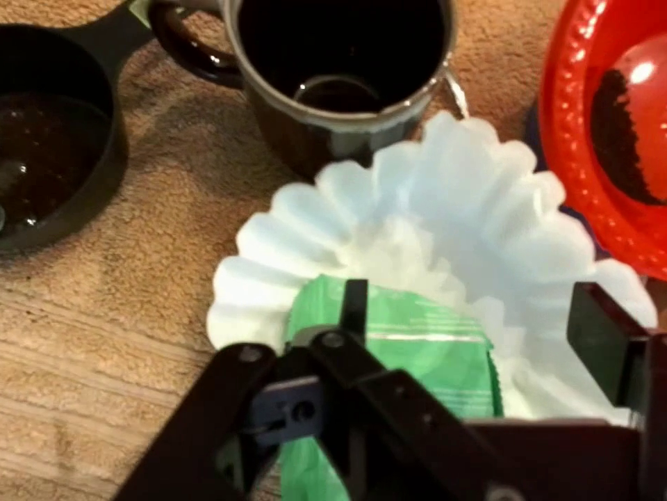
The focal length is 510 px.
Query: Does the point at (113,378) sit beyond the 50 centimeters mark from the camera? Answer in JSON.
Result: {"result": false}
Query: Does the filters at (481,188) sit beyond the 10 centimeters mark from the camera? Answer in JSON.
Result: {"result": true}
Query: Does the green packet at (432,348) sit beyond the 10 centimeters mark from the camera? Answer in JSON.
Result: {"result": true}
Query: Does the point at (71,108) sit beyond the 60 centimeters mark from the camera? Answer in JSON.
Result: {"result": false}
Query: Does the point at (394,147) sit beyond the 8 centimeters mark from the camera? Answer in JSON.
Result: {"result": true}
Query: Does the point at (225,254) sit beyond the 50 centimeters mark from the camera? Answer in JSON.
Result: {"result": false}
